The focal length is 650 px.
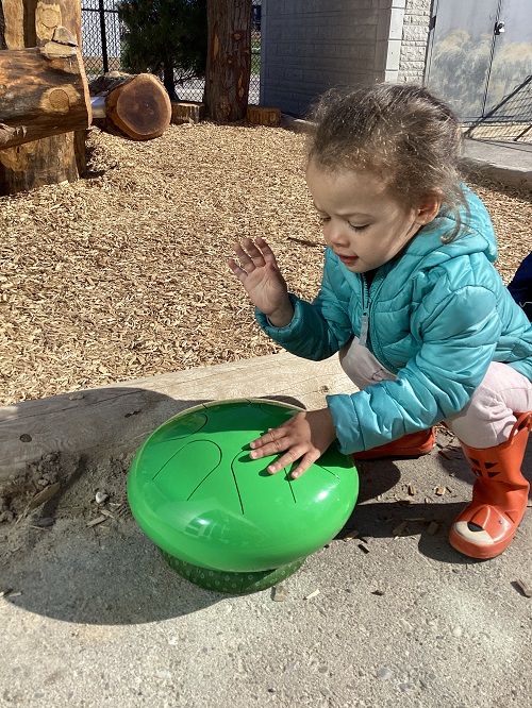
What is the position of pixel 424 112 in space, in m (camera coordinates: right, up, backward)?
(0.42, 0.65, -1.74)

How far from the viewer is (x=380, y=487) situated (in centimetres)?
253

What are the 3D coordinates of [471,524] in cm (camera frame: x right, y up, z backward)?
(70, -58, -219)

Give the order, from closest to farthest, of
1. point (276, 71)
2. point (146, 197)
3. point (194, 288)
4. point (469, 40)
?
point (194, 288) → point (146, 197) → point (469, 40) → point (276, 71)

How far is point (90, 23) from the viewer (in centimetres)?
1553

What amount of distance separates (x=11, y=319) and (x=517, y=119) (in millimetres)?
10846

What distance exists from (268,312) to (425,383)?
63 cm

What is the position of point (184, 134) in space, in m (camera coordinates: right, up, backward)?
(-1.14, 3.08, -9.09)

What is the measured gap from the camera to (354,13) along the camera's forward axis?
34.9 ft

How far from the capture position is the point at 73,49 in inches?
114

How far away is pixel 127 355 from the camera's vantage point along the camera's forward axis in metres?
3.30

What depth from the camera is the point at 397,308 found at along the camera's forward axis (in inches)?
77.3

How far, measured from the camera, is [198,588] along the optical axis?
2037mm

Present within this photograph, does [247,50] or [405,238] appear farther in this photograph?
[247,50]

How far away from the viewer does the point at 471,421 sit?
2.00 m

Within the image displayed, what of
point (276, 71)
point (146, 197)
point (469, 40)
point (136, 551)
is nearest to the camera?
point (136, 551)

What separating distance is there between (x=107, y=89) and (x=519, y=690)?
3547 mm

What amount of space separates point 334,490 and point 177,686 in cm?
67

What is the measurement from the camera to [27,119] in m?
2.89

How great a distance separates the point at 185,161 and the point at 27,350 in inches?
183

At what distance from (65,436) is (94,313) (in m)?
1.40

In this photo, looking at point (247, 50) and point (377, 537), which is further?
point (247, 50)

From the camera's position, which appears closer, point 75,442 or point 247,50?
point 75,442
